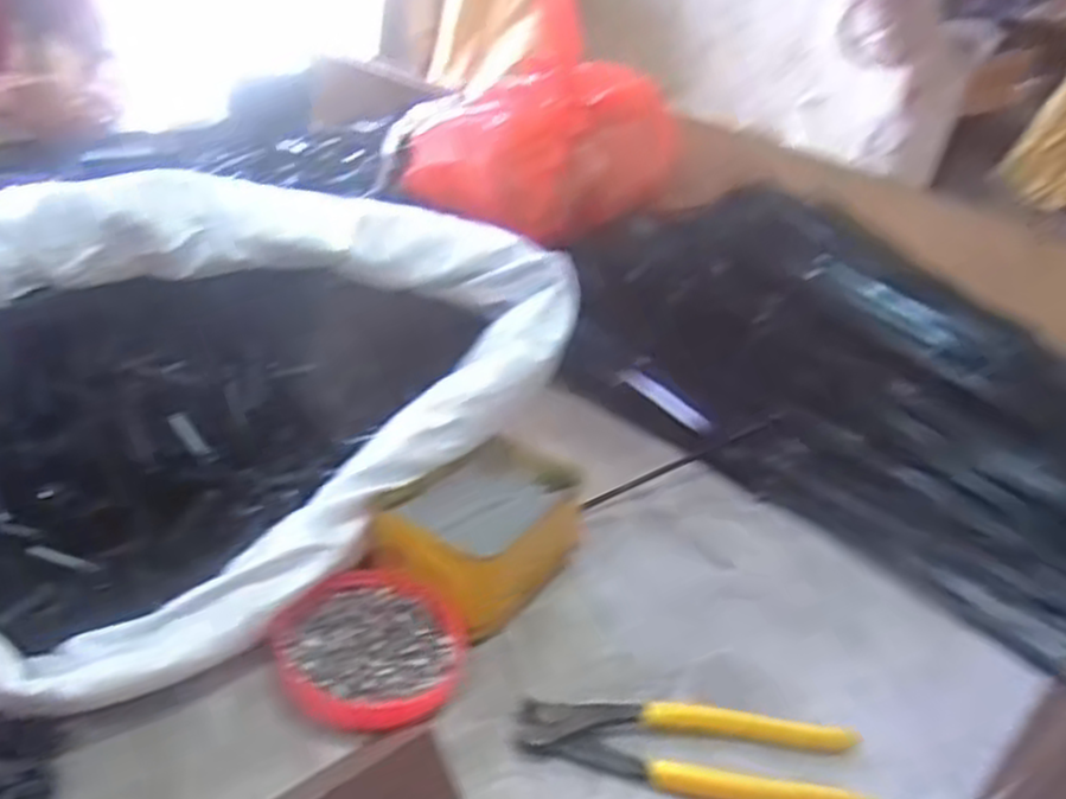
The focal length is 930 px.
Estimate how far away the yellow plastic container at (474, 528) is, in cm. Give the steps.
Opposite edges: (572, 468), (458, 614)
True size: about 10.5 cm
Apparent size = sqrt((572 - 458)^2 + (614 - 468)^2) = 185 px
Depth = focal length * true size / apparent size = 930 * 10.5 / 185 = 52.8 cm
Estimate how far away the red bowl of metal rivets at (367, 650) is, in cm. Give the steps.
Opposite edges: (269, 645), (468, 645)
True size: about 9.9 cm
Apparent size = 468 - 269 = 199 px
Depth = focal length * true size / apparent size = 930 * 9.9 / 199 = 46.3 cm
